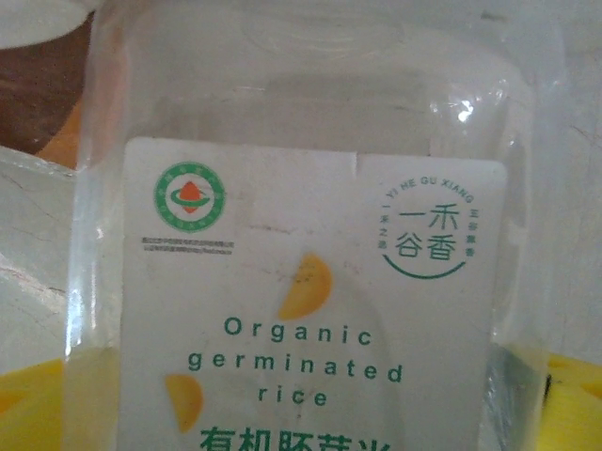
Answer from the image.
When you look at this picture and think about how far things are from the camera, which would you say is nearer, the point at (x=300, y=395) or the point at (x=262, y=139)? The point at (x=300, y=395).
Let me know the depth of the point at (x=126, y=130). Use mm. 109 mm.
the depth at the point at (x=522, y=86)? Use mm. 106 mm.
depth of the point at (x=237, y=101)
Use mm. 109 mm.
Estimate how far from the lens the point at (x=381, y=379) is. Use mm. 71 mm.
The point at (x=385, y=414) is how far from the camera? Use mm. 71 mm.
